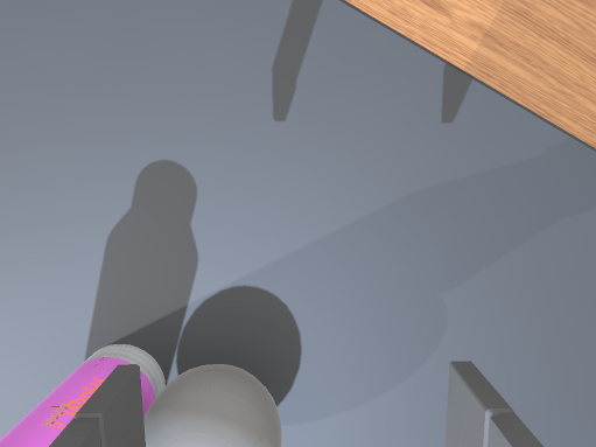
Distance of point (155, 107) from the lens?
about 20.1 centimeters
Point (303, 320) and the ball seen at (214, 411): which of them is farther from the lens?
point (303, 320)
Is point (363, 64) nearer than 50 centimeters to the camera or not?
yes
